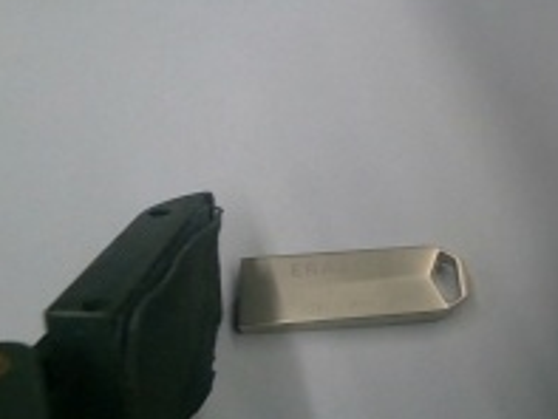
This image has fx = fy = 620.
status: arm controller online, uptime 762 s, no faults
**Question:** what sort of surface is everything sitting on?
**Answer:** it's a plain, smooth, whitish-grey surface.

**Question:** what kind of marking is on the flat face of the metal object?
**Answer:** faint raised or engraved lettering

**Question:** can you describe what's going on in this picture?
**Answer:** a shiny silver usb stick with a loop at one end lies on a plain pale surface. a dark gripper finger comes in from the lower left, close to one end of the stick. the picture is a bit blurry and there are soft shadows around.

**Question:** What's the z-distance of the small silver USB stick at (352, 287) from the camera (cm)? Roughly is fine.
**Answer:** 11

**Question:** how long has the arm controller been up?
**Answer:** it's been up for 762 s.

